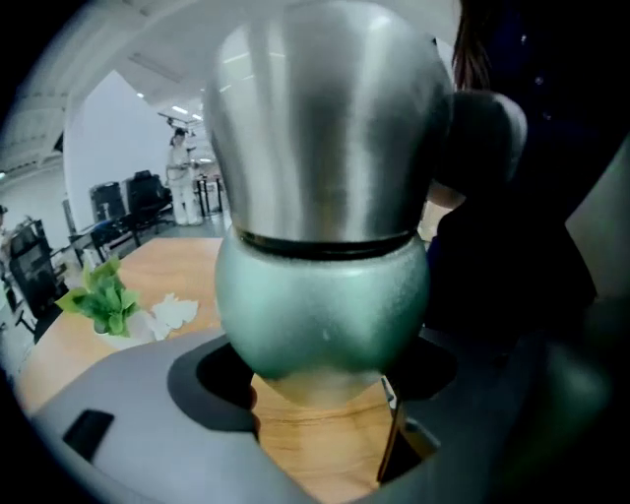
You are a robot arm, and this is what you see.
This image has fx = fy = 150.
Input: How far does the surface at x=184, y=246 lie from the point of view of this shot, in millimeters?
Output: 532 millimeters
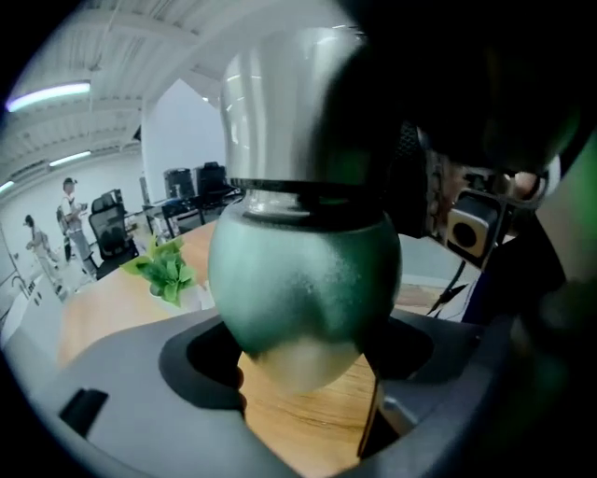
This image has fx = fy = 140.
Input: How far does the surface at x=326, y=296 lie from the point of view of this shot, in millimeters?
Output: 62 millimeters
